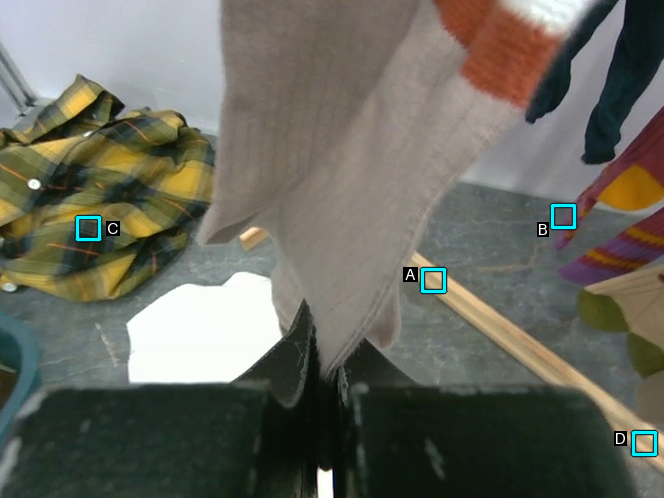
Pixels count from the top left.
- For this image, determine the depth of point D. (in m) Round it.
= 0.43
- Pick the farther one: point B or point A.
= point B
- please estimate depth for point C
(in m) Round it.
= 0.50
